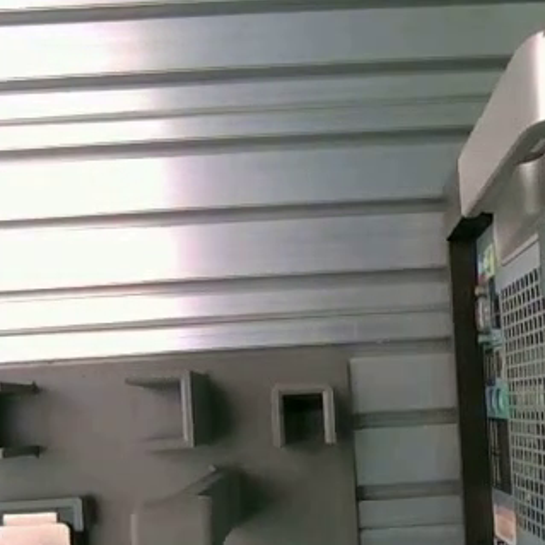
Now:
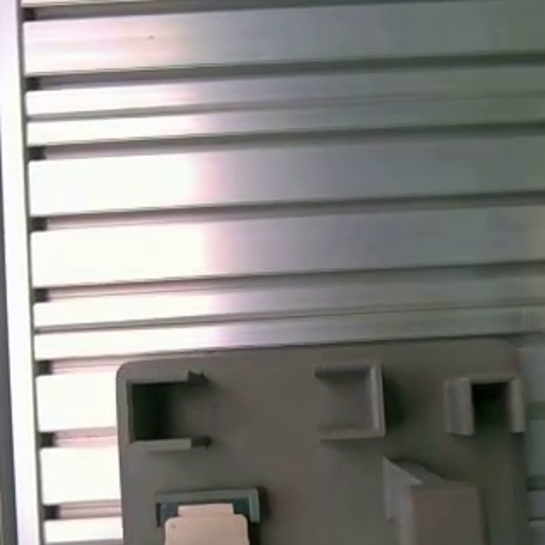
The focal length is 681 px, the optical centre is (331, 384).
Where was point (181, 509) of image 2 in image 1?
[6, 519]
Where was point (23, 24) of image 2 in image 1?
out of view
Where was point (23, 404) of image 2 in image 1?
out of view
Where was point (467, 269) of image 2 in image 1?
[300, 279]
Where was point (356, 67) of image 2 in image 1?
[192, 78]
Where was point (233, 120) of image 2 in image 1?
[69, 132]
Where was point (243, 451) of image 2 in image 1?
[73, 461]
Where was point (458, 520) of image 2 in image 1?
[183, 534]
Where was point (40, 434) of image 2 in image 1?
out of view
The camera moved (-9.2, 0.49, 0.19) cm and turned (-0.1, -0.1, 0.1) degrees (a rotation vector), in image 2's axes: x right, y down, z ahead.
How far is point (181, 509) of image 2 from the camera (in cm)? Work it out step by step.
Same point in image 1: (6, 519)
Lens distortion: small
With the camera's turn undone = (6, 519) rotated by (0.1, 0.1, -0.1) degrees = (8, 518)
Shift in x = 8 - 181 = -173 px
Pixels from centre = 8 - 331 = -323 px
Depth = (focal length * move right - pixels from centre * move ahead) / shift = (681 * (-9.2) - (-323) * 0.19) / (-173) = (-6265.2 - (-61.37)) / (-173) = -6203.83 / (-173) = 35.9 cm
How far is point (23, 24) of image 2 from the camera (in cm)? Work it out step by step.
Same point in image 1: out of view, so can't triangulate
Depth ~ 37.9 cm
